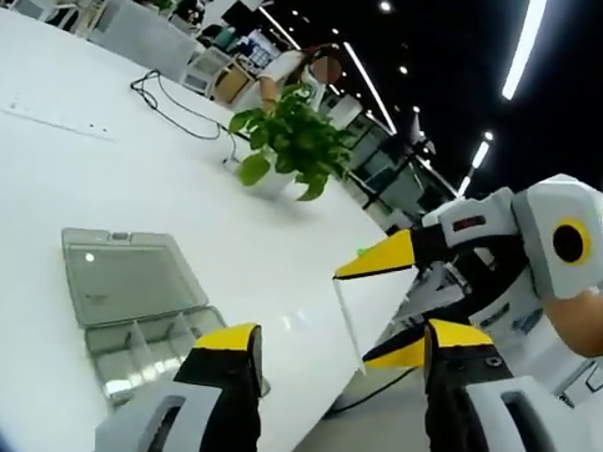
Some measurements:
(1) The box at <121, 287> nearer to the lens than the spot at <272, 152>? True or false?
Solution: True
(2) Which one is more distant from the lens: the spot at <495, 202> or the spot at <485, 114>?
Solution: The spot at <485, 114>
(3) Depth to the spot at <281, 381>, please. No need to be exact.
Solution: 0.31 m
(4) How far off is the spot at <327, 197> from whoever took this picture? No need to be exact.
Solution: 1.31 m
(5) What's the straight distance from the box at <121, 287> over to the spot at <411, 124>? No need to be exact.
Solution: 2.14 m
